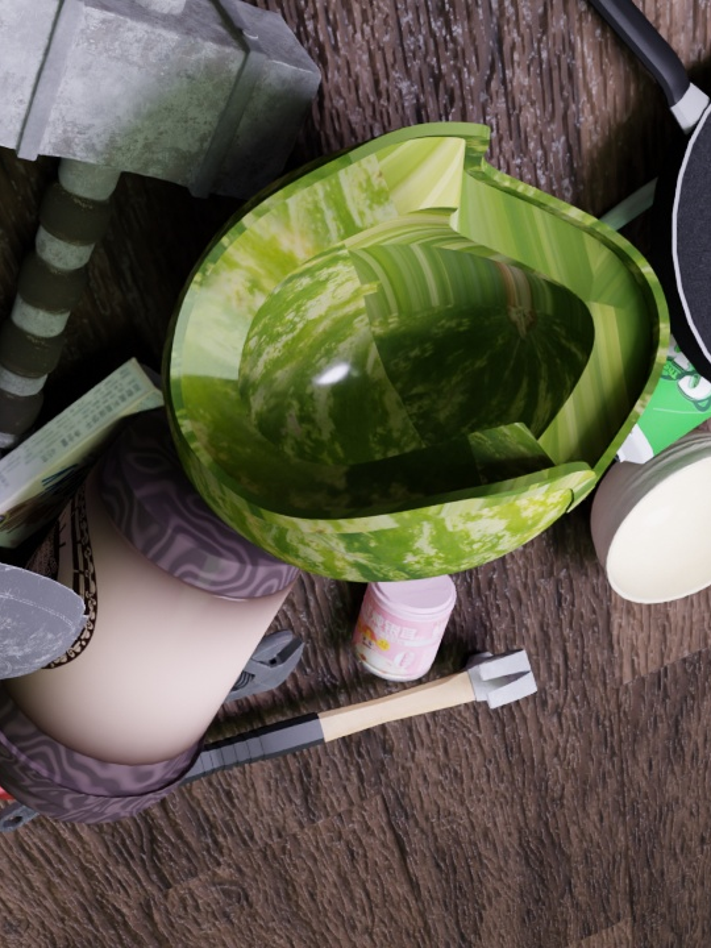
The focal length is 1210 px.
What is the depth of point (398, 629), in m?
0.906
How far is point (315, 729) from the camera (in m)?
0.958
